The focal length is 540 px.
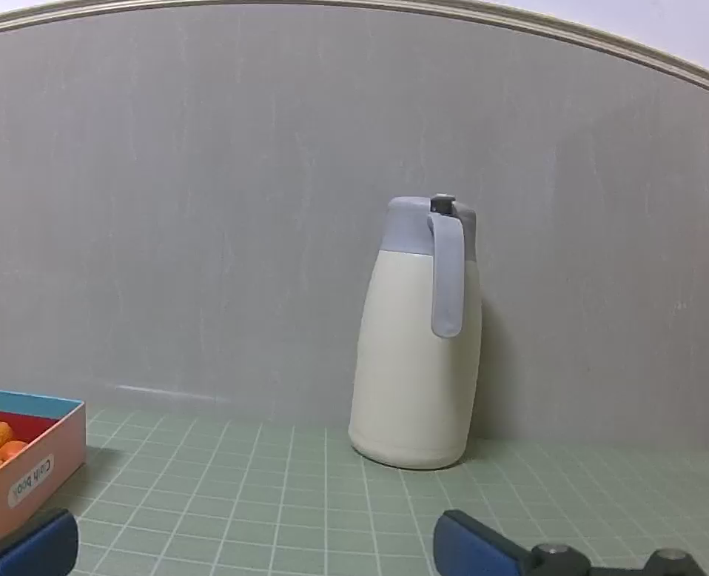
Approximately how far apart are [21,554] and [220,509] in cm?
33.1

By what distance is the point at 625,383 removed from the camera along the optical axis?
0.66m

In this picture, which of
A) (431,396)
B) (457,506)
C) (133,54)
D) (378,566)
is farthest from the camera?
(133,54)

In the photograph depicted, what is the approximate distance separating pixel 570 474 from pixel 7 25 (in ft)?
3.04

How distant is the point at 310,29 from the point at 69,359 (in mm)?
521

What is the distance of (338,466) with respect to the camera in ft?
1.68

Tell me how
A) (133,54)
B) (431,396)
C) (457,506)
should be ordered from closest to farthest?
(457,506)
(431,396)
(133,54)

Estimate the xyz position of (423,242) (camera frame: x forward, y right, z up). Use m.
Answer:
(0.513, 0.066, 0.044)

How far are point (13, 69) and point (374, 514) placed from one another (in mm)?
720

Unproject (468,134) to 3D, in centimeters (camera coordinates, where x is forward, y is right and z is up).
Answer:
(64.2, 14.2, 18.9)

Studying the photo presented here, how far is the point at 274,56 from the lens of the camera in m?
0.63

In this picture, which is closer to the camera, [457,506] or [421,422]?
[457,506]

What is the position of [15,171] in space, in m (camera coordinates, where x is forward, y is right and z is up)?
(0.618, -0.440, 0.176)

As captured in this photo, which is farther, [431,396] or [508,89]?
[508,89]

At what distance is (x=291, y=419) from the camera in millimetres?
646

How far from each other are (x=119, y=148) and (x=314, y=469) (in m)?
0.45

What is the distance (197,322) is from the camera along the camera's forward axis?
0.64m

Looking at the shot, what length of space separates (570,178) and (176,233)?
492mm

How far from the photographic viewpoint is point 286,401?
2.114 ft

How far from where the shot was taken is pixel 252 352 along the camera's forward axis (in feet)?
2.10

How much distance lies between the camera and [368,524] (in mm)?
395

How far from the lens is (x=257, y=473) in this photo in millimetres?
471

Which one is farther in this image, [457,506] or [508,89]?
[508,89]
